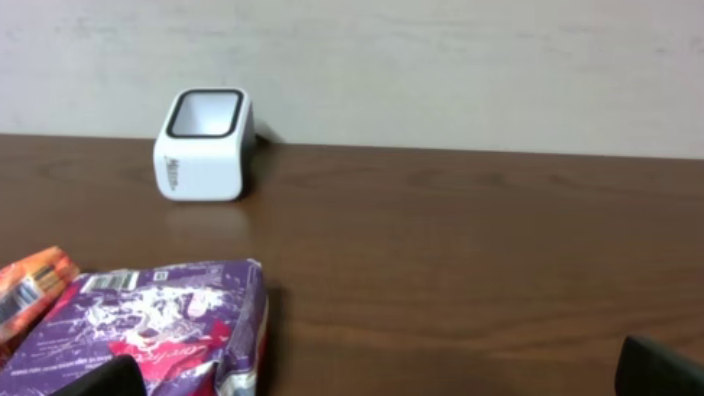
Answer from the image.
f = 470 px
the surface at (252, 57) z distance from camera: 0.574 m.
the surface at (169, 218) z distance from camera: 0.464 m.
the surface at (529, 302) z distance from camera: 0.345 m.
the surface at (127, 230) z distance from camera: 0.448 m.
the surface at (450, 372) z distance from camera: 0.291 m.
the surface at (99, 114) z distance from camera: 0.637 m.
